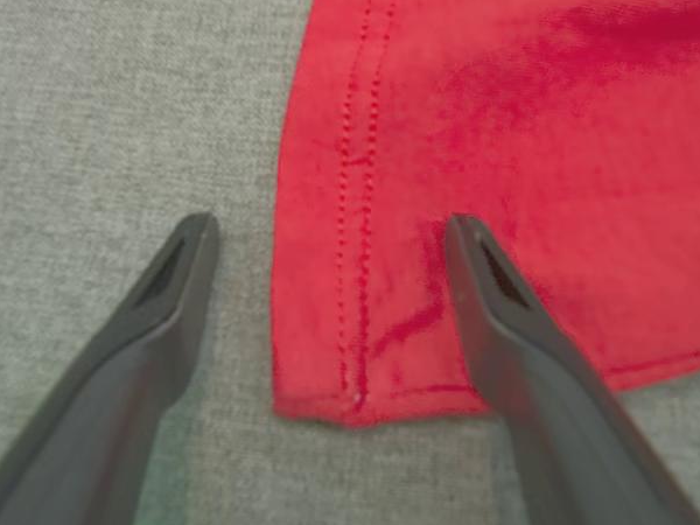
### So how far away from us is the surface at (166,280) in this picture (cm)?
8.8 cm, roughly.

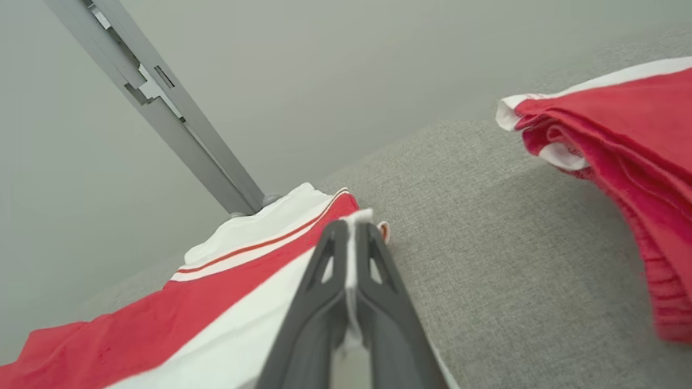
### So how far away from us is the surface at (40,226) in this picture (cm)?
63.4 cm, roughly.

